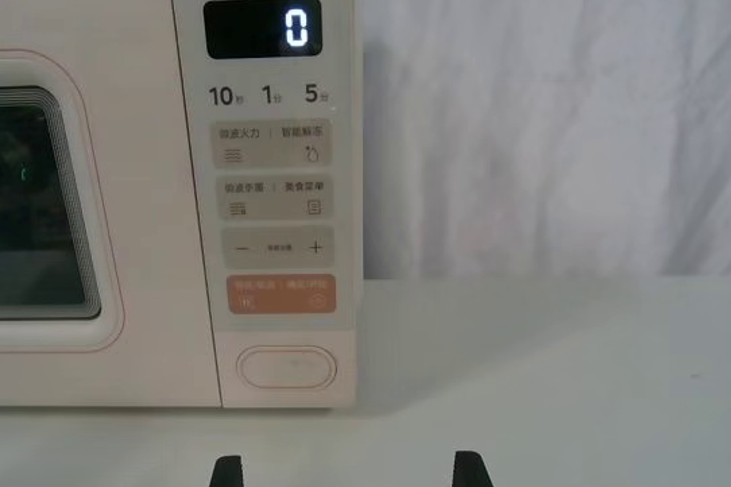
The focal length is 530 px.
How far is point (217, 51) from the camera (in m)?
0.239
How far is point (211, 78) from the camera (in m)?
0.244
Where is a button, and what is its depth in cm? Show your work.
Pixel: (286, 368)
Endpoints: (238, 367), (335, 367)
Span in the image = 335 − 238 = 97 px
Actual span ≈ 5.6 cm
Depth = focal length × actual span / span in the image = 530 × 5.6 / 97 = 30.6 cm
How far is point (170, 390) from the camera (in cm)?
31.6
